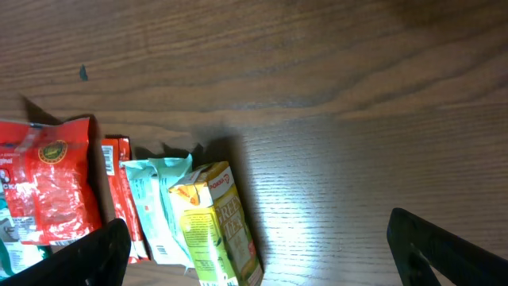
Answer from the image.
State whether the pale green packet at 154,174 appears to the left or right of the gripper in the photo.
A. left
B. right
A. left
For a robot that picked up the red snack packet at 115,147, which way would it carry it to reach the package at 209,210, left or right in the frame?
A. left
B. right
B. right
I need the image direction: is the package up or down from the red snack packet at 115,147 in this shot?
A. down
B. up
A. down
